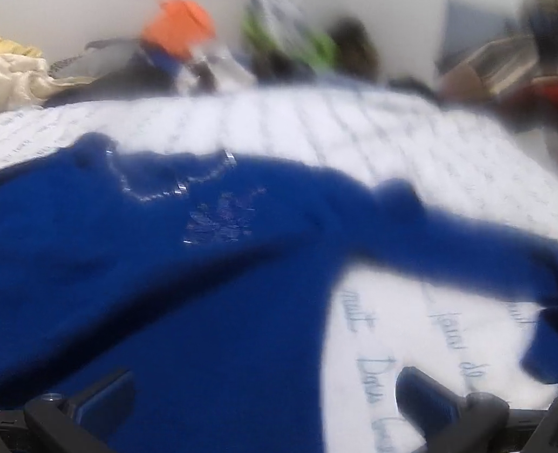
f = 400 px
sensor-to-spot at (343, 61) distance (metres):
2.63
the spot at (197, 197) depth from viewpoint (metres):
0.39
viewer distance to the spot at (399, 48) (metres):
2.57
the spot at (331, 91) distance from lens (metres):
0.89
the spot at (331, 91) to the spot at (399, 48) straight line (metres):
2.06
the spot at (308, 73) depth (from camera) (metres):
1.11
